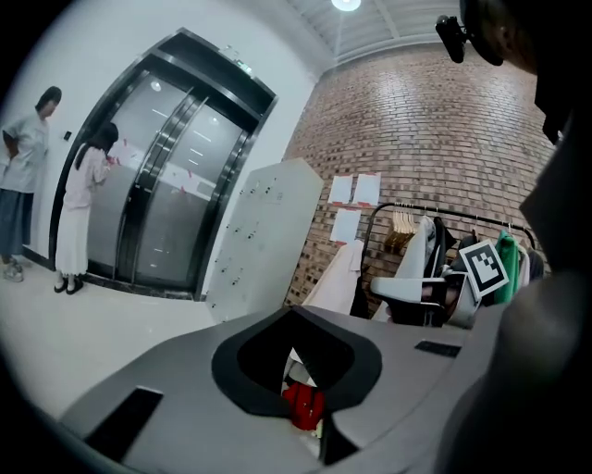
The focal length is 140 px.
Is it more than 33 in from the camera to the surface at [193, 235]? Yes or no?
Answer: Yes
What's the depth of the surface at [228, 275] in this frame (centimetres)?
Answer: From where the picture was taken, the surface at [228, 275] is about 133.8 cm away.
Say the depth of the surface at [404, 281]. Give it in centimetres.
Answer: The surface at [404, 281] appears at a camera distance of 14.6 cm.
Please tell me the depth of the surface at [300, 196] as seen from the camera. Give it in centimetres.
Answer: The surface at [300, 196] sits 120.8 cm from the camera.
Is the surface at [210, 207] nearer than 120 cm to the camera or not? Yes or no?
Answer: No
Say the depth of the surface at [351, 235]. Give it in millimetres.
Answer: From where the picture was taken, the surface at [351, 235] is about 1094 mm away.
